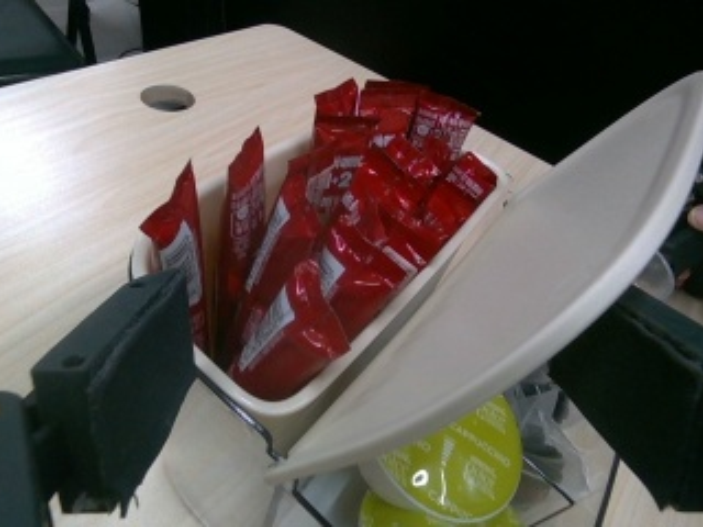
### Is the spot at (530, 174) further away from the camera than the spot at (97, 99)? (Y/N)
Y

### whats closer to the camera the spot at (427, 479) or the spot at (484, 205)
spot at (427, 479)

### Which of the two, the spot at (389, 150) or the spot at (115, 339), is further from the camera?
spot at (389, 150)

